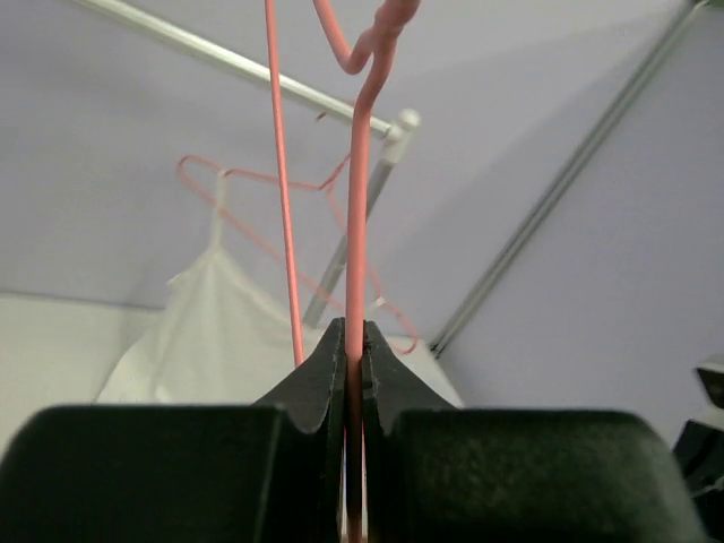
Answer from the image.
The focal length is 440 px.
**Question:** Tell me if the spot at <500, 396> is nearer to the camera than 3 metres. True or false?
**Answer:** true

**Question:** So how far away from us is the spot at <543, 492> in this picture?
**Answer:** 0.029 metres

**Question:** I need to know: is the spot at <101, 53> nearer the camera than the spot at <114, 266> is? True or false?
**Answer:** true

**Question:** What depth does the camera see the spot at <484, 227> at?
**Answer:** 1.037 metres

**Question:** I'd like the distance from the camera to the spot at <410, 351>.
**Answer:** 1.111 metres

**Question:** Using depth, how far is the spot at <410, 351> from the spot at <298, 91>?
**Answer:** 0.780 metres

